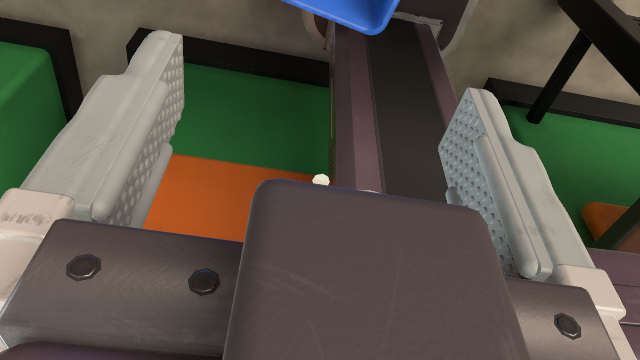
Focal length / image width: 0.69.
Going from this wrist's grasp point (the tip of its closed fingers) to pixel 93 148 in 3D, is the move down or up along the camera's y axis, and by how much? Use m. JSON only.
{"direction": "down", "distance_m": 0.023}

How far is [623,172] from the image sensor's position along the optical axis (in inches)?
47.88

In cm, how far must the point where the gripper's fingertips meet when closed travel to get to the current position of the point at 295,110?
107.7

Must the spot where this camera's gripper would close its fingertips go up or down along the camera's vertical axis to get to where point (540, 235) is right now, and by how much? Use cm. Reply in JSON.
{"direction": "down", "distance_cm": 4.3}

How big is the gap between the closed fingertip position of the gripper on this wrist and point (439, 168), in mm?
537

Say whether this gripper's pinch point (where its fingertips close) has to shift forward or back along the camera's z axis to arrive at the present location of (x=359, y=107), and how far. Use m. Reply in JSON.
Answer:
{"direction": "forward", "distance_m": 0.583}

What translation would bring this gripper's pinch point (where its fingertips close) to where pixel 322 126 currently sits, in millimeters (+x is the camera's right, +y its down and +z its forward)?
(6, -114, 1034)

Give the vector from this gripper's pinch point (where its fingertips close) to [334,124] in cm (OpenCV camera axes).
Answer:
(2.4, -6.4, 59.0)

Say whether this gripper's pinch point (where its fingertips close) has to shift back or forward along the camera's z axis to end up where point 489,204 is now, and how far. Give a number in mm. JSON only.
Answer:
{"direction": "back", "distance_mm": 33}

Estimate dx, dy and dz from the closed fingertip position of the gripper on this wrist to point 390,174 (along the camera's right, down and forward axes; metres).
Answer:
(0.099, 0.022, 0.475)

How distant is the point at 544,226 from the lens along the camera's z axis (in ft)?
0.35

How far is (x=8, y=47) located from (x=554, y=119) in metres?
1.61

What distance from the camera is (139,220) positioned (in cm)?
11.5

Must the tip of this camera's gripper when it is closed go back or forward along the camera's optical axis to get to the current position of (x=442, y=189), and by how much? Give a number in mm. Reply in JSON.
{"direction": "forward", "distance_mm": 473}

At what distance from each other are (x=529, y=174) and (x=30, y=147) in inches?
57.23

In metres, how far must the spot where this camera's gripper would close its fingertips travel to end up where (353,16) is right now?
0.21

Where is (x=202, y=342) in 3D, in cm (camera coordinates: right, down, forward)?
(-1.6, 2.3, 6.2)

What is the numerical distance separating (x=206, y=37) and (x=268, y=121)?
404 millimetres

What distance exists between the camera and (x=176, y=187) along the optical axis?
87.3 centimetres

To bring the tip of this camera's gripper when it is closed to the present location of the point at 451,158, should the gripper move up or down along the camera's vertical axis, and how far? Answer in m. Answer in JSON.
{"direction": "down", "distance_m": 0.022}
